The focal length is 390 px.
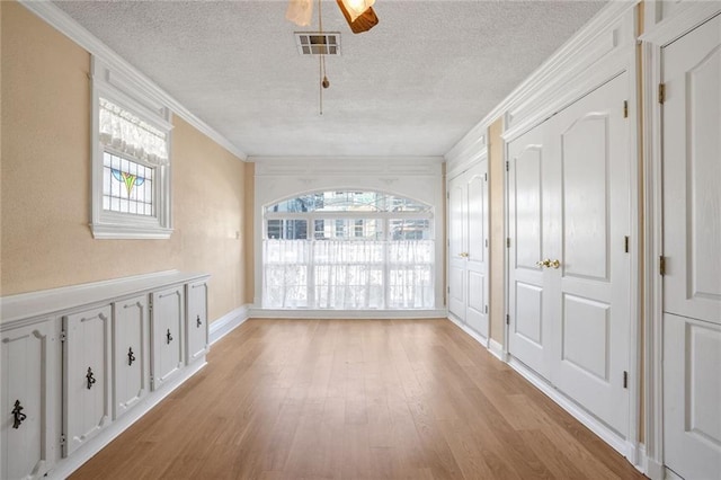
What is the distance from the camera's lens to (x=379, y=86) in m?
3.53

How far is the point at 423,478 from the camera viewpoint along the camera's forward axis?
205cm

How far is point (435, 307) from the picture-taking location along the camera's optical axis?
6.41 meters

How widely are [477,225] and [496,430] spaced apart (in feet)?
9.34

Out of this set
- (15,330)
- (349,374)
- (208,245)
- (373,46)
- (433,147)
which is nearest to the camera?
(15,330)

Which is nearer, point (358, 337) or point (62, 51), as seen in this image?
point (62, 51)

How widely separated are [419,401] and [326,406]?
721 millimetres

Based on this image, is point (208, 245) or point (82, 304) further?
point (208, 245)

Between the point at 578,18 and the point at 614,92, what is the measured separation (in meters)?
0.56

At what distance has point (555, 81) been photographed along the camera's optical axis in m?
3.04

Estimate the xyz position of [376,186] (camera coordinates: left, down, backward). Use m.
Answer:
(-0.27, -0.88, -6.40)

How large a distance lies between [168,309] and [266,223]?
340 centimetres

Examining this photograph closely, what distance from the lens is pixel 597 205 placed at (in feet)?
8.33

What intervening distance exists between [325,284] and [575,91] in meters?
4.56

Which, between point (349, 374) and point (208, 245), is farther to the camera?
point (208, 245)

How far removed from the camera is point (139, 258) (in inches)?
133

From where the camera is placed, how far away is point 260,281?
6371 mm

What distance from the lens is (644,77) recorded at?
2119 mm

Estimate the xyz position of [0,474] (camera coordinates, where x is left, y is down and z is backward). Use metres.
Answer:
(1.55, 1.01, -1.68)

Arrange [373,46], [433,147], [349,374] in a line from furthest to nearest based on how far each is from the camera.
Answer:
[433,147], [349,374], [373,46]

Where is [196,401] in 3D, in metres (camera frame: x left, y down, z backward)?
(1.28, 1.26, -3.04)

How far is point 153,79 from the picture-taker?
341 cm

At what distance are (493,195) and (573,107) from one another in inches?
63.6
